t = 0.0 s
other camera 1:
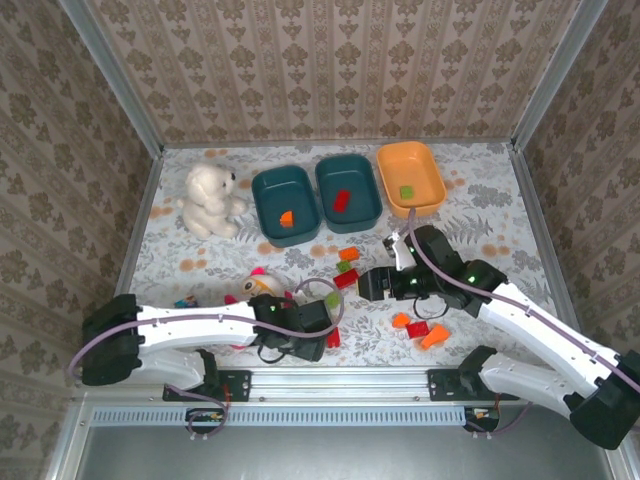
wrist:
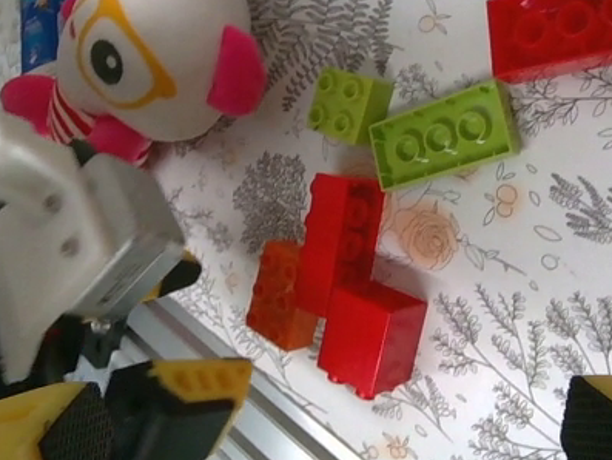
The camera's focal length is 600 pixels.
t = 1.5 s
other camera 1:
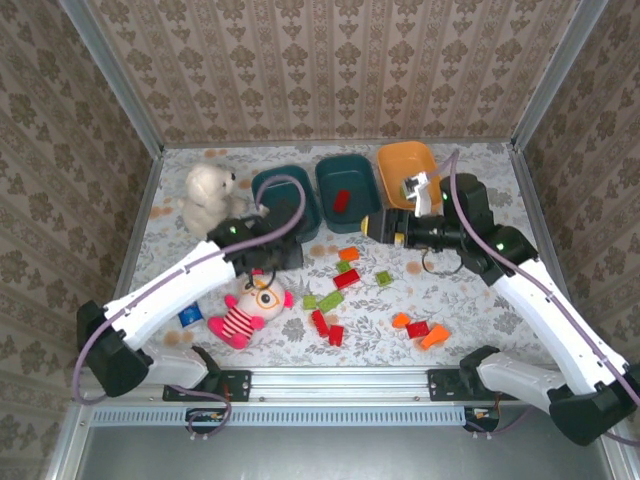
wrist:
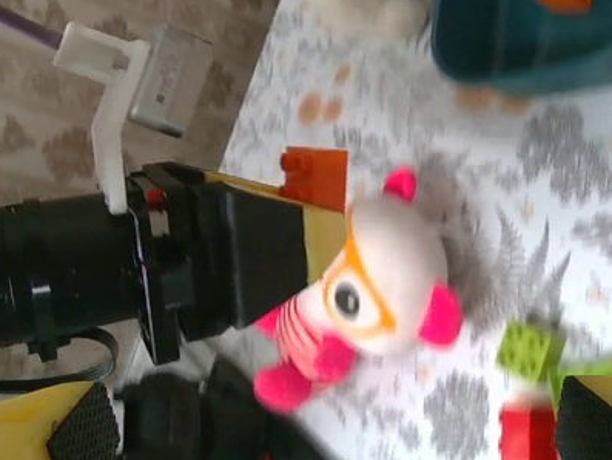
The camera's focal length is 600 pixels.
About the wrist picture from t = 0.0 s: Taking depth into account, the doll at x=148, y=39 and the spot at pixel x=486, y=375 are 21.7 cm apart.
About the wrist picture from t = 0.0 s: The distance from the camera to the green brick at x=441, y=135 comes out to 25.8 cm.
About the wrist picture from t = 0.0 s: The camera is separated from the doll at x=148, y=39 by 28.5 cm.
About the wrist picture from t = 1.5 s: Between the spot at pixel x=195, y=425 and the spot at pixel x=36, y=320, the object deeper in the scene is the spot at pixel x=195, y=425.
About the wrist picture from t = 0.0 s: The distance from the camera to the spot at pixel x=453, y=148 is 25.4 cm.
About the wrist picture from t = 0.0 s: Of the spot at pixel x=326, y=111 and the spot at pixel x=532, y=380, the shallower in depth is the spot at pixel x=532, y=380.
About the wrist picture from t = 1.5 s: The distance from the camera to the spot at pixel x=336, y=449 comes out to 51.5 cm.
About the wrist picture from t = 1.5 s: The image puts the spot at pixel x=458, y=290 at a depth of 44.8 cm.
